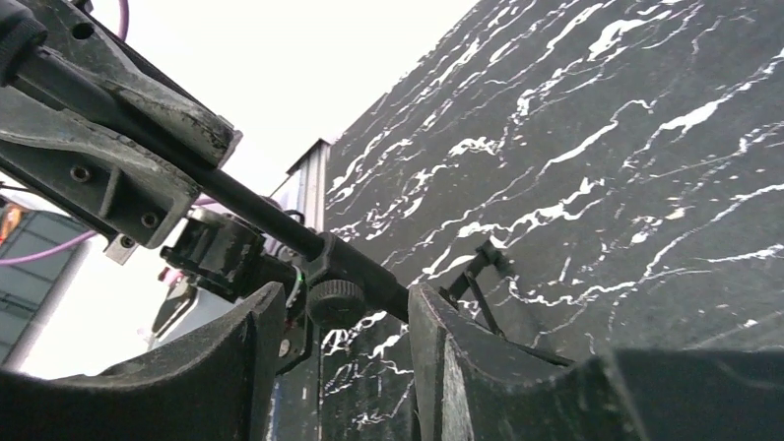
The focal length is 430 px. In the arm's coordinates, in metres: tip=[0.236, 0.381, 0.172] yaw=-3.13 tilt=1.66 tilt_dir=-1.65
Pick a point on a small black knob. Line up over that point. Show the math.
Small black knob: at (336, 304)
Spot straight below the gripper: (344, 291)
Offset right in the picture ~ -0.010 m
Offset up in the picture ~ 0.002 m
Picture right, in the arm's axes = (cos(yaw), sin(yaw)) = (cos(-3.13), sin(-3.13)) = (-1.000, -0.012)
Picture up, in the arm's axes = (-sin(yaw), cos(yaw)) = (0.012, -1.000)
Move = offset right * picture right + offset up * picture up = -0.010 * (-1.000, -0.012) + 0.002 * (0.012, -1.000) = (0.010, -0.002) m
Target = tip + move = (0.236, 0.381) + (0.010, -0.002) = (0.246, 0.379) m
Length of the move = sqrt(0.010**2 + (-0.002)**2) = 0.010 m
Lined up already (within 0.02 m)? 0.010 < 0.02, so yes
